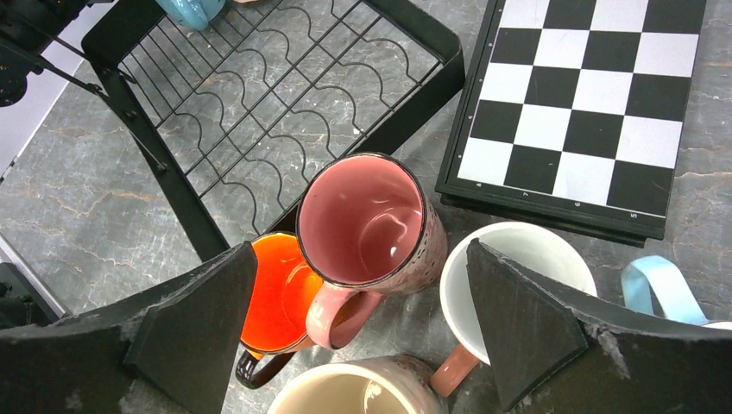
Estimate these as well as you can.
If the image is turned a quarter turn clockwise, does the beige cup near [522, 241] end up lower or higher than the orange cup near [288, 284]?
lower

With x increasing rightward, is the step dx from the image centre to the beige cup near [522, 241] positive?
yes

Suppose one were moved onto the camera's line of sight to the other, both keeping their distances. Which of the orange cup near [288, 284] or the beige cup near [522, 241] would be blocked?
the orange cup

